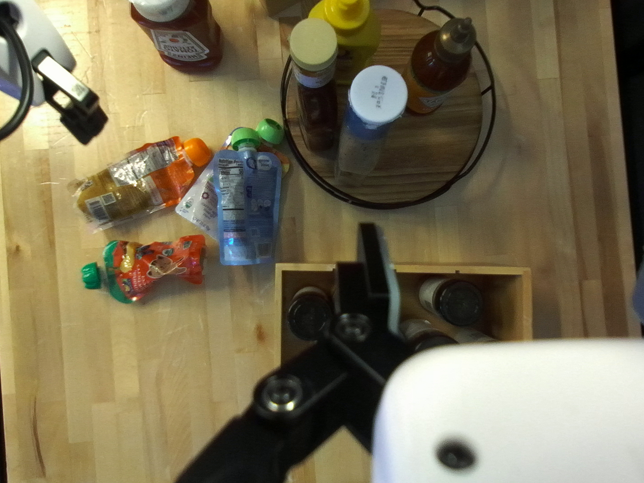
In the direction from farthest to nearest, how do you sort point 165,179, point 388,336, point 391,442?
point 165,179
point 388,336
point 391,442

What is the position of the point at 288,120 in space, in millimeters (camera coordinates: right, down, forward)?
(-38, -140, 541)

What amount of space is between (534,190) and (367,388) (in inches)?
20.72

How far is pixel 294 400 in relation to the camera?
0.101 meters

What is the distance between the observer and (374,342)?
0.357ft

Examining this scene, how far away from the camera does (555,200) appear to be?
0.569 m

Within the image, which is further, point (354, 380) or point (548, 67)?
point (548, 67)

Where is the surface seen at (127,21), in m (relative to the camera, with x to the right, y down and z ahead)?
(-0.231, -0.262, 0.555)

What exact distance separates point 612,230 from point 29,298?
69.9 centimetres

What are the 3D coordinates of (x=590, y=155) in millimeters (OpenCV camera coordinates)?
(328, -105, 570)

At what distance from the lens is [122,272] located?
0.533 meters

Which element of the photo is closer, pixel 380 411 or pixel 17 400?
pixel 380 411

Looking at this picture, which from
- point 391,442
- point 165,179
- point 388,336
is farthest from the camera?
point 165,179

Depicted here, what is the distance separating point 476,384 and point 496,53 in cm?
57.8

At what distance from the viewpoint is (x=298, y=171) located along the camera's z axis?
1.838 ft

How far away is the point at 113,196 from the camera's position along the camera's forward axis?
524mm

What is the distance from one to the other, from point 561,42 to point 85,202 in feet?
1.941

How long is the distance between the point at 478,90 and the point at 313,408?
1.717 feet

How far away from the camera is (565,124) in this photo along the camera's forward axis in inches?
22.43

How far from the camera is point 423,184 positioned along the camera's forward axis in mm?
541

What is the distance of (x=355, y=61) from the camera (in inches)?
17.72

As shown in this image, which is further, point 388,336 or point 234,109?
point 234,109

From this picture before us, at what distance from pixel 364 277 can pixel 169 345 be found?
0.476 m
